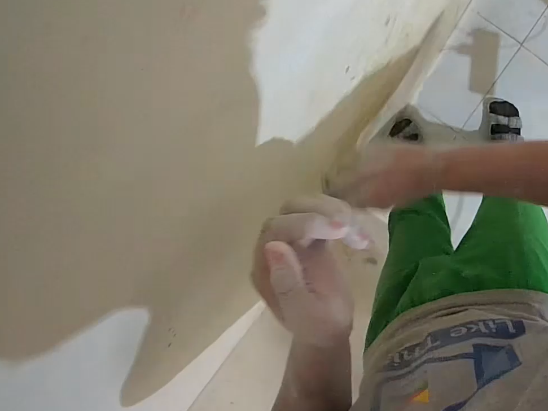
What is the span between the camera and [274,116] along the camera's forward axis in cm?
28.2

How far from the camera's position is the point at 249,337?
90.8cm

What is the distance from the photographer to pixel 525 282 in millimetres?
390

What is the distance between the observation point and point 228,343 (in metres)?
0.89

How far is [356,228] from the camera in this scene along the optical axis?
22.5cm

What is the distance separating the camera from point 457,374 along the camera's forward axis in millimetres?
252

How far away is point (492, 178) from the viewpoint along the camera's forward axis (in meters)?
0.31
